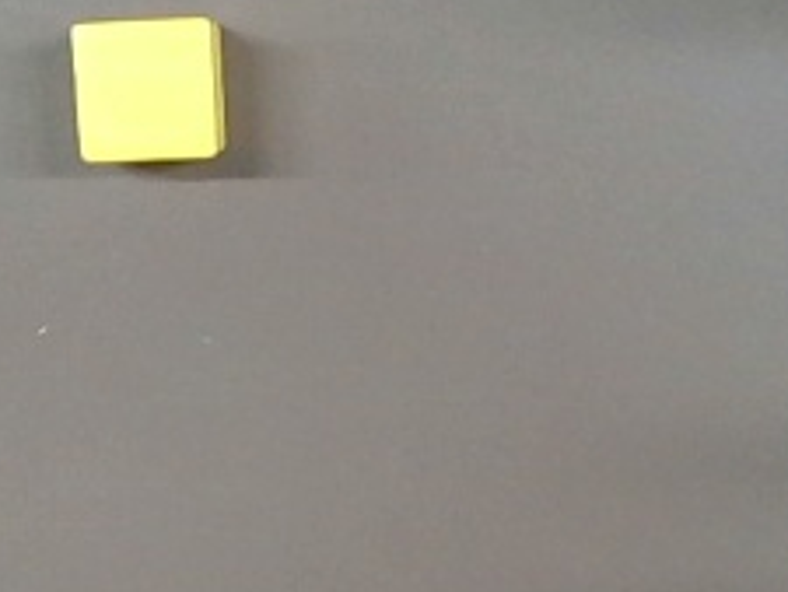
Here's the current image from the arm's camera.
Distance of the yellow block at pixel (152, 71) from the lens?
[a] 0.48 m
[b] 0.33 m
[a]
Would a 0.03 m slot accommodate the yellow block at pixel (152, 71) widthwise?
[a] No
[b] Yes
[a]
